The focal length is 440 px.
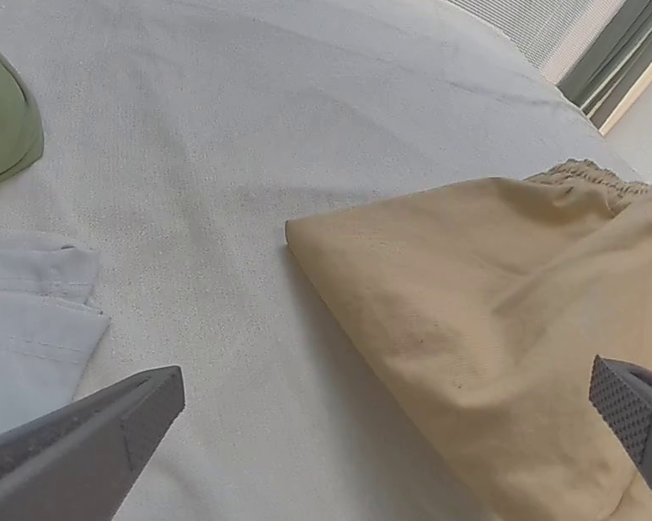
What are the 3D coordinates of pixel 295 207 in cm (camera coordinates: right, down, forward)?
(-2.3, -3.9, 32.6)

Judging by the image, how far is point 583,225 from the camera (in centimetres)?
24.6

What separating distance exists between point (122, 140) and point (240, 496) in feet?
0.758

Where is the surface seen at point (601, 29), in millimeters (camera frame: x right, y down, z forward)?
(1220, -977, 1497)

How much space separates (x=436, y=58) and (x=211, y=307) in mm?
697

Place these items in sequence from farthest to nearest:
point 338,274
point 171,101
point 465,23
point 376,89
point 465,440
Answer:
1. point 465,23
2. point 376,89
3. point 171,101
4. point 338,274
5. point 465,440

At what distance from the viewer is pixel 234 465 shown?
0.209m

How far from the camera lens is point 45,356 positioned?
18.8 centimetres

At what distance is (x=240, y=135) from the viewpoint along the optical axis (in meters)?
0.346

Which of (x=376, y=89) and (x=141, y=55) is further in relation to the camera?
(x=376, y=89)

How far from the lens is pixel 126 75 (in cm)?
32.0

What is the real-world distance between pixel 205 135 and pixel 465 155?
337mm

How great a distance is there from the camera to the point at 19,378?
0.577 feet

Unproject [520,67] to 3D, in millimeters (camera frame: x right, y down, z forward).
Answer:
(575, -555, 1119)

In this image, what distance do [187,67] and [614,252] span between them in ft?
1.207

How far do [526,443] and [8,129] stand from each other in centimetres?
31.1

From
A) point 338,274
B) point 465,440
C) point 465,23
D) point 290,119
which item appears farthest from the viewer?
point 465,23

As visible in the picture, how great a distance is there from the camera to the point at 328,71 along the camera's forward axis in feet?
1.615

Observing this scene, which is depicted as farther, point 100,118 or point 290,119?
point 290,119

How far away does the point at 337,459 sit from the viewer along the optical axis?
0.764 feet

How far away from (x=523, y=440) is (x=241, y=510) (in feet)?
0.423

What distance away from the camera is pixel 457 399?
0.187m
